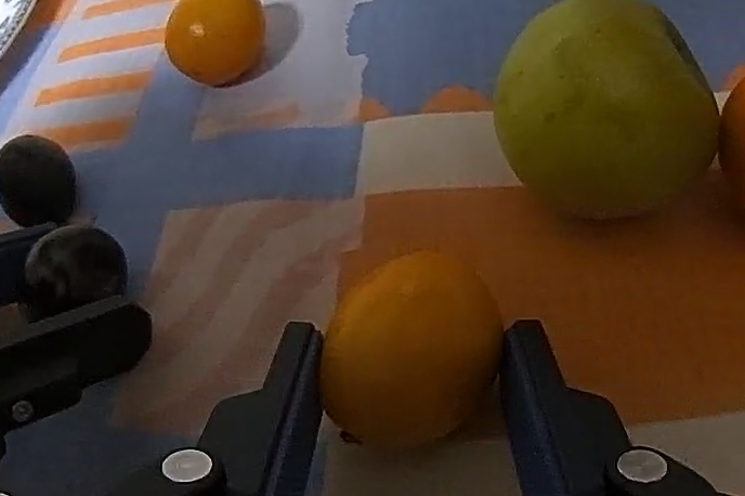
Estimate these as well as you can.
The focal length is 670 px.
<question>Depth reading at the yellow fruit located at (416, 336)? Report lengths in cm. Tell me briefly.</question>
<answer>Around 10.6 cm.</answer>
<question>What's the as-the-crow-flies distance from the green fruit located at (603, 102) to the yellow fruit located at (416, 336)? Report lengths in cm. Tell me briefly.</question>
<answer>About 5.3 cm apart.</answer>
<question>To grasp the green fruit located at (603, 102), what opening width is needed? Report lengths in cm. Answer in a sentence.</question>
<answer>My estimate is 4.3 cm.</answer>
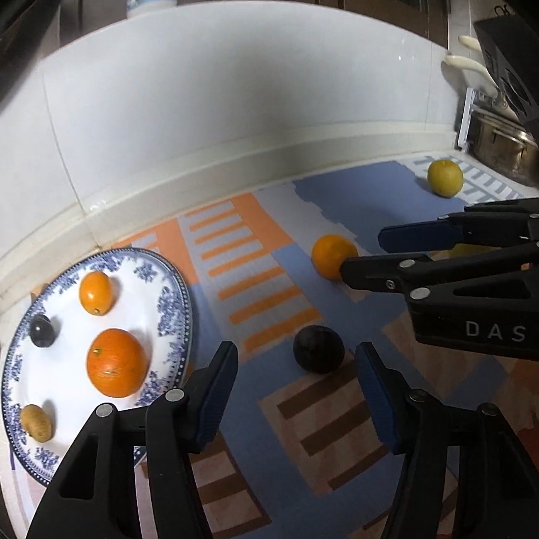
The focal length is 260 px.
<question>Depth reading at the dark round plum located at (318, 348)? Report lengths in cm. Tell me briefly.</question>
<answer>Around 12.3 cm.</answer>
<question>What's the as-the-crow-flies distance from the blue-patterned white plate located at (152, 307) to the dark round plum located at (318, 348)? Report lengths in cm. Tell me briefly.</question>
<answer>About 11.9 cm apart.</answer>
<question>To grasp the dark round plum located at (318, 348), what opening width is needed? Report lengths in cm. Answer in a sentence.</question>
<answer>My estimate is 2.7 cm.</answer>
